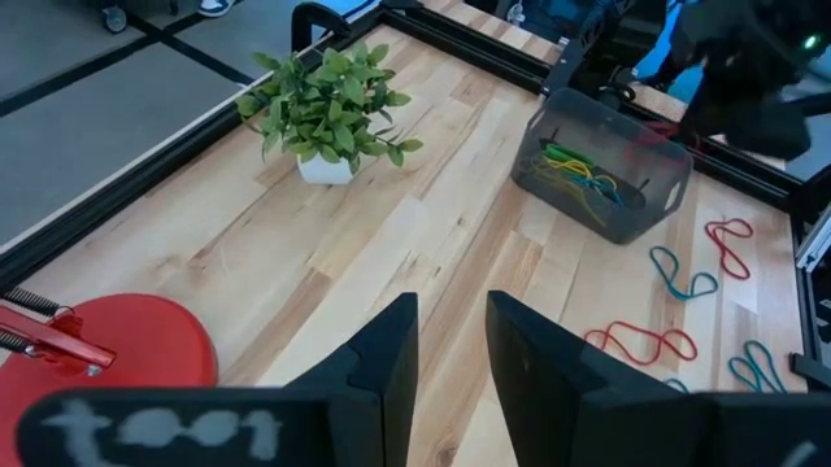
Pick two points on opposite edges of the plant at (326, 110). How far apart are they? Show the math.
Physical size ≈ 16.5 cm
Endpoints: (243, 118), (403, 104)
Apparent size = √((403 − 243)² + (118 − 104)²) = 161 px
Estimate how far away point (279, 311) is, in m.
0.398
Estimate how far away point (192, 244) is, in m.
0.422
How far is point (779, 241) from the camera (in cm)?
59.9
